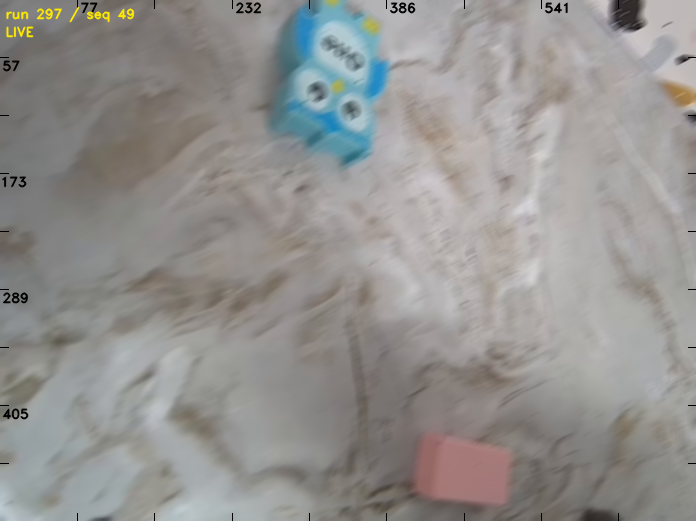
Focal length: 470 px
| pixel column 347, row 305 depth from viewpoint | 24 cm |
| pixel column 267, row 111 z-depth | 23 cm |
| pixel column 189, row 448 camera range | 19 cm |
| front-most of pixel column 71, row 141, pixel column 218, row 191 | pixel column 71, row 141 |
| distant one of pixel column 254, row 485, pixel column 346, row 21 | pixel column 346, row 21 |
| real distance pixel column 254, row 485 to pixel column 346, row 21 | 21 cm |
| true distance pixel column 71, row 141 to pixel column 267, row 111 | 8 cm |
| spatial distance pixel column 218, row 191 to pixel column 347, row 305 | 8 cm |
